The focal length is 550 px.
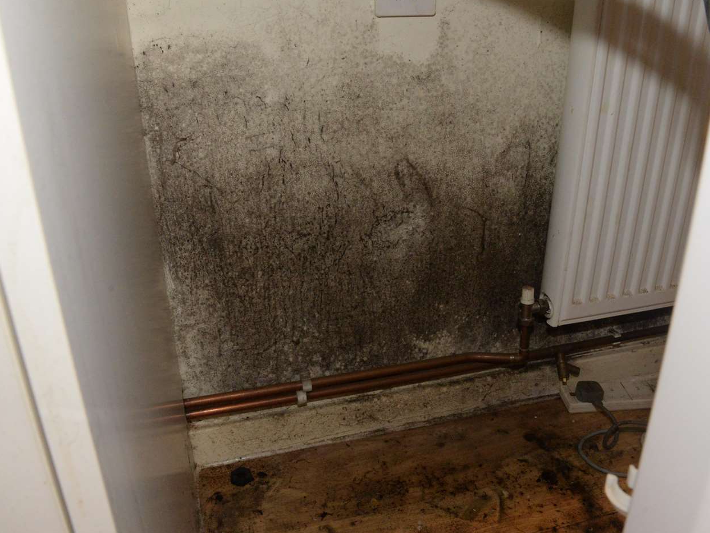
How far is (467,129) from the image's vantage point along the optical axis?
43.6 inches

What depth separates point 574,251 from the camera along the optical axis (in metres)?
1.14

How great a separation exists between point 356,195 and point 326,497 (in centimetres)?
62

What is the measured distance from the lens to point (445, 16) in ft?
3.32

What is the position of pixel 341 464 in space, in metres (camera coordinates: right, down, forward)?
(-0.03, 0.43, 1.21)

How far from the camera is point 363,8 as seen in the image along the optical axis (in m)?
0.97

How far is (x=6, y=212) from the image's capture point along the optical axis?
1.11ft

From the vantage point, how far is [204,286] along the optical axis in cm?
109

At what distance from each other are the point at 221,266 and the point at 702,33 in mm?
1020

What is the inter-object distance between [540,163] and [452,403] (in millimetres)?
597

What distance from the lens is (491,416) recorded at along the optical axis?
4.42 ft

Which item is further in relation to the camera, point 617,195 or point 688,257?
point 617,195

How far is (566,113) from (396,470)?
2.68ft

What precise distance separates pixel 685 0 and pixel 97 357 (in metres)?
1.12

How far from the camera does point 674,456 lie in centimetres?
37

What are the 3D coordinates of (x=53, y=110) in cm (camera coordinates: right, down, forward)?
(-22, -11, 40)

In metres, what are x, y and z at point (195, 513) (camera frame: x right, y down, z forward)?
(-0.31, 0.48, 1.08)

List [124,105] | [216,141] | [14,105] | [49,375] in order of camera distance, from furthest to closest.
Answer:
1. [216,141]
2. [124,105]
3. [49,375]
4. [14,105]

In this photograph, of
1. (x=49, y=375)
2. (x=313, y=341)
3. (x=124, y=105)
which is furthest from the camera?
(x=313, y=341)

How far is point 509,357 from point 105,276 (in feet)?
3.31

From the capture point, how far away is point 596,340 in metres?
1.38

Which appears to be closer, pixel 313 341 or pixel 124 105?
pixel 124 105
